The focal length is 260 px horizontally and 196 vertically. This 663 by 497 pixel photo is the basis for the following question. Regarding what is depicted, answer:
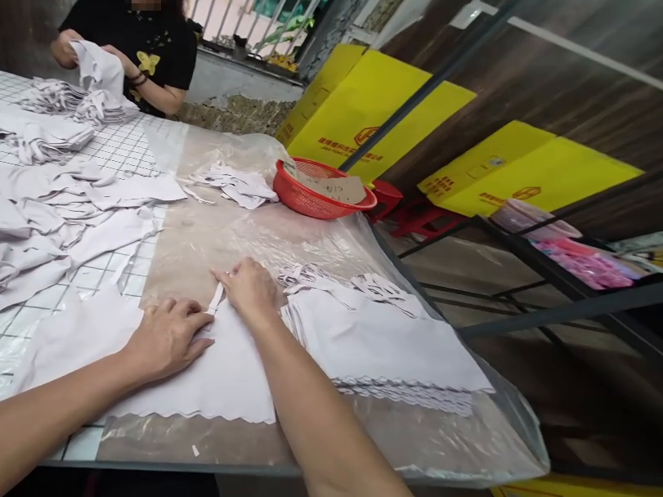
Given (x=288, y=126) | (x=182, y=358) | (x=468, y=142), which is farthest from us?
(x=468, y=142)

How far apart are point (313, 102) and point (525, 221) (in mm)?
1223

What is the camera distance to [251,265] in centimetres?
41.6

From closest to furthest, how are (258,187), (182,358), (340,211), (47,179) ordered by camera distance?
(182,358) < (47,179) < (258,187) < (340,211)

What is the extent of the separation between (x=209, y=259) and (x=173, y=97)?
2.917ft

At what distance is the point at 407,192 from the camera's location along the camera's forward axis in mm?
2815

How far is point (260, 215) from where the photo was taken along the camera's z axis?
0.648m

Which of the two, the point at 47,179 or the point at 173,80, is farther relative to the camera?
the point at 173,80

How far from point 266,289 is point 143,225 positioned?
10.69 inches

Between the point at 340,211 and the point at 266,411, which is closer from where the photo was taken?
the point at 266,411

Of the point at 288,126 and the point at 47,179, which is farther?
the point at 288,126

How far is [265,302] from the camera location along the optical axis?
1.224ft

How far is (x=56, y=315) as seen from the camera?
0.212m

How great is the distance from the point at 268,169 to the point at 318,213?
24.4 centimetres

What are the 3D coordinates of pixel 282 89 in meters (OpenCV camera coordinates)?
(-0.273, -1.299, 1.656)

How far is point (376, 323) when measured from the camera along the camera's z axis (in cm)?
48.2

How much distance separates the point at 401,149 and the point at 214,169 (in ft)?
5.187

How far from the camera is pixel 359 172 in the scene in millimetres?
1872

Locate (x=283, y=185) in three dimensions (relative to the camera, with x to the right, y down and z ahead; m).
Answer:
(-0.119, -0.231, 0.746)

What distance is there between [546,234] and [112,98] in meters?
1.896

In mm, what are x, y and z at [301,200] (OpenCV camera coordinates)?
(-75, -176, 774)

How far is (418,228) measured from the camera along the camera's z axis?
295.5 cm

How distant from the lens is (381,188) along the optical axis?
2214 mm
